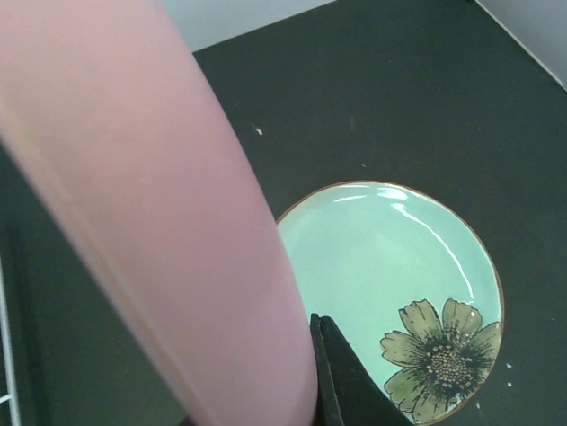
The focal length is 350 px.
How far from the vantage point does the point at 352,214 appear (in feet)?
1.03

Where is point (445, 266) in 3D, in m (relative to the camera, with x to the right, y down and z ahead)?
(0.139, 0.046, 0.301)

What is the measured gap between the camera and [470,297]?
28.9 cm

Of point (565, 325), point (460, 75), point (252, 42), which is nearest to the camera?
point (565, 325)

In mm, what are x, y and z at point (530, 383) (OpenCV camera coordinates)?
(192, 132, 270)

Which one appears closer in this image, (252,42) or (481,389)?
(481,389)

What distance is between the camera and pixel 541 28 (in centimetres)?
43.1

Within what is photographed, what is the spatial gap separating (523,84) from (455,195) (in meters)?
0.17

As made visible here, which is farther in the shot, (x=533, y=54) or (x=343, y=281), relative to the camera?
(x=533, y=54)

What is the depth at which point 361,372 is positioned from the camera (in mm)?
63

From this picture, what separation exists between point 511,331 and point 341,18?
387mm

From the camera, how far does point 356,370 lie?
0.06 meters

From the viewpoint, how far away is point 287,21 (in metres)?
0.44

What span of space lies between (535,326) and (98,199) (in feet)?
1.13

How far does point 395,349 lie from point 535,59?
364 mm

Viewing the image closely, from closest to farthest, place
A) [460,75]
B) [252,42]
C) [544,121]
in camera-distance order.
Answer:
[544,121] < [460,75] < [252,42]

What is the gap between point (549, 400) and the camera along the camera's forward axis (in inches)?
10.44

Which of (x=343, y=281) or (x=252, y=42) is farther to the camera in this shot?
(x=252, y=42)

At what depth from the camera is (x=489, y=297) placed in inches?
11.30

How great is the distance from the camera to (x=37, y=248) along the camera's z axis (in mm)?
331

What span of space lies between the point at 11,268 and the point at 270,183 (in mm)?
258

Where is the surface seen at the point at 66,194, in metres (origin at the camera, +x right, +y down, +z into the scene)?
(-0.029, -0.002, 0.047)

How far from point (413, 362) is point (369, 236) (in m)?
0.11
